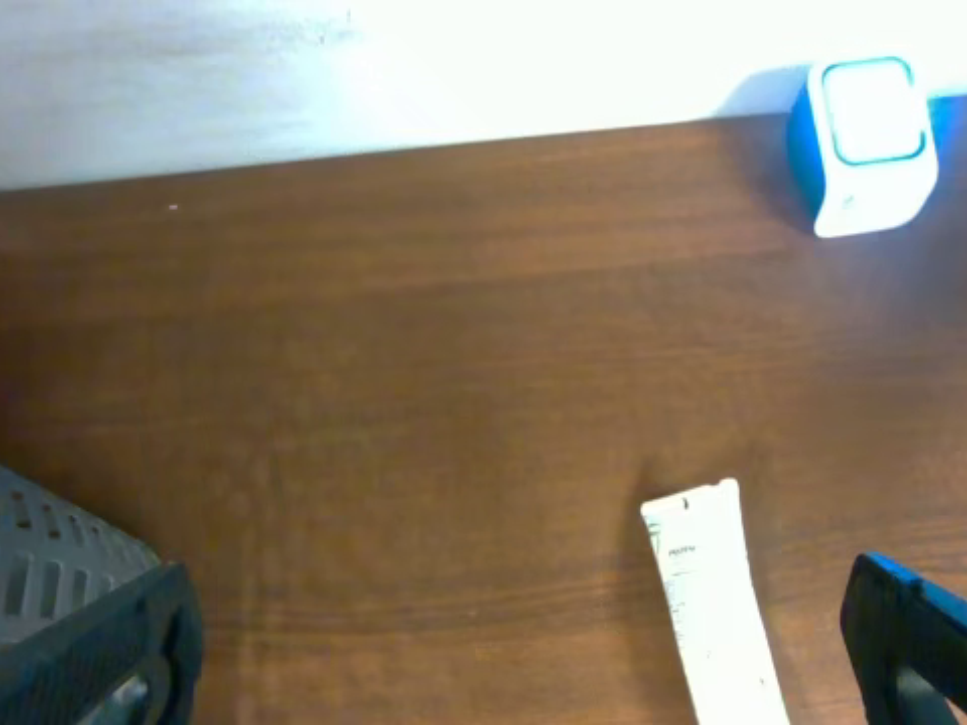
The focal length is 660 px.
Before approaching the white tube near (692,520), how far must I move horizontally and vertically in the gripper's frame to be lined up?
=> Shift 11.2 centimeters right and 21.9 centimeters down.
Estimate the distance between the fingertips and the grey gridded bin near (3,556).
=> The gap is 29.7 centimeters.
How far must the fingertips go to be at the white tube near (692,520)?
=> Distance is 37.3 centimeters.
